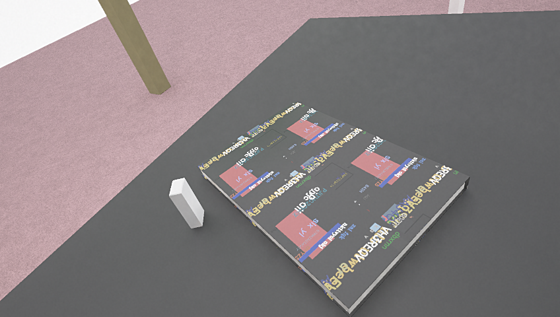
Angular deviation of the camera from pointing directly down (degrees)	50 degrees
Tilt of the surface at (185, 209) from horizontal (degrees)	90 degrees
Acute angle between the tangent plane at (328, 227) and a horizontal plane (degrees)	0 degrees
